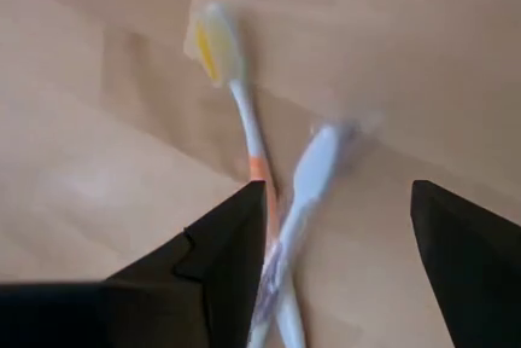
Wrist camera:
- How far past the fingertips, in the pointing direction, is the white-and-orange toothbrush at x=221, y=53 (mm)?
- Roughly 68mm
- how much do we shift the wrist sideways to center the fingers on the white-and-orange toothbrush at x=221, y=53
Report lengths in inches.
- Left: 1.8in
